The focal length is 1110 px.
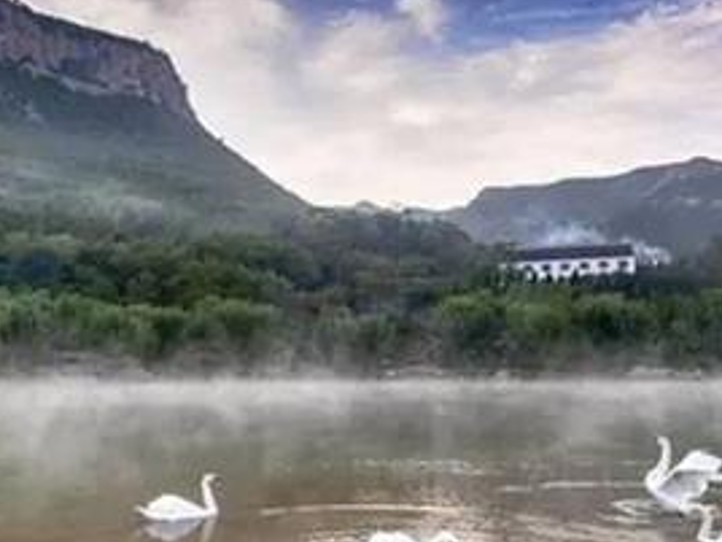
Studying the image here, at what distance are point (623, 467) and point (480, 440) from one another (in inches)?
314

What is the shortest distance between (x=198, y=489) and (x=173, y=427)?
16.8 metres

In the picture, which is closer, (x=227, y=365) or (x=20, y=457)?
(x=20, y=457)

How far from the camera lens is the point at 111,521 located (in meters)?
17.6

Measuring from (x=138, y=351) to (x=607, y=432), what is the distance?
45386 millimetres

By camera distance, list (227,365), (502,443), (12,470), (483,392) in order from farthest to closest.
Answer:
(227,365) → (483,392) → (502,443) → (12,470)

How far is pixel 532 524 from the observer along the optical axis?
16.7 metres

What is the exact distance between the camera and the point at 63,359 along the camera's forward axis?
70938mm

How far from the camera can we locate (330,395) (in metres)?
60.1

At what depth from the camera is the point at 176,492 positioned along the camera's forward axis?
69.6 ft

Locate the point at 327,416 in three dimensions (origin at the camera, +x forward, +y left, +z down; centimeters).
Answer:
(4299, 132, 567)

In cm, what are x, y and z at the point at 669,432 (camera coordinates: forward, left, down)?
(3455, -954, 502)

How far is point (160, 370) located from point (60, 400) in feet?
63.4

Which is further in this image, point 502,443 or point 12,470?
point 502,443

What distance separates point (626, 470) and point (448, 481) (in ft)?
14.0

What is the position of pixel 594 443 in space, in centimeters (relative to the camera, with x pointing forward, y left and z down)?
(3047, -637, 473)

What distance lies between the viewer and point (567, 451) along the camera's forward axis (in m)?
28.2

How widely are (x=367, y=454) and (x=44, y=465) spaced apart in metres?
7.89

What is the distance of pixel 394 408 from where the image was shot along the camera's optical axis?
1914 inches

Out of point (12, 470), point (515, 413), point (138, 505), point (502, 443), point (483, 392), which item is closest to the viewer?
point (138, 505)

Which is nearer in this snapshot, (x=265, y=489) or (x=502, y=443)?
(x=265, y=489)

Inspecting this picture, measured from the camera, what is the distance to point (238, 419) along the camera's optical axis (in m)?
42.0

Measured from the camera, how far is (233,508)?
1902 centimetres
